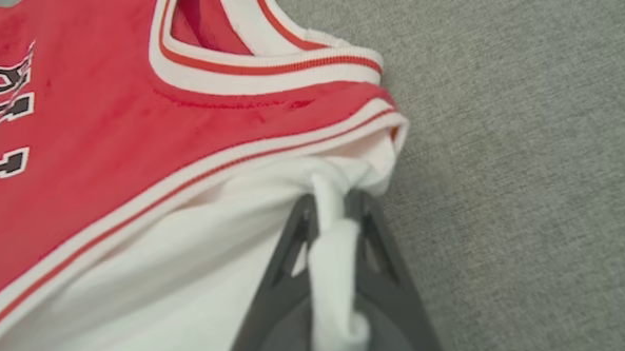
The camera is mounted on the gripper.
[request] What distance is the spot at pixel (467, 279) from the camera at?
[reply] Around 13.9 centimeters
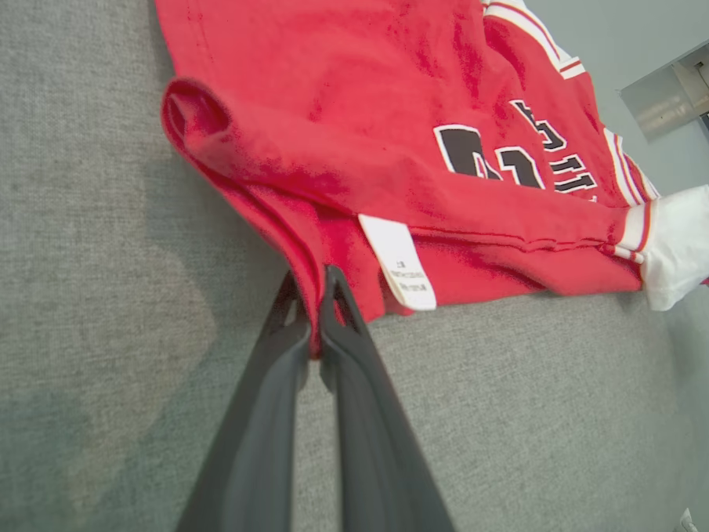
[request] What distance is the spot at pixel (95, 454) from the camera at?
[reply] Around 8.8 centimeters
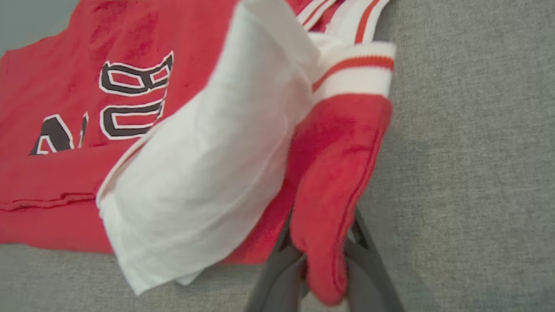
[request] What distance is the spot at pixel (554, 233) from the camera at?
[reply] Around 9.7 centimeters
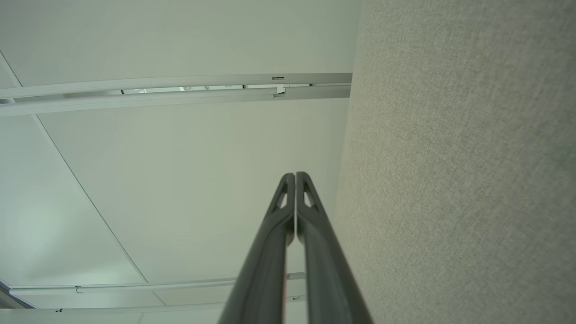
[request] What distance is the spot at pixel (106, 42) from the camera at?
[reply] Around 58.1 centimeters
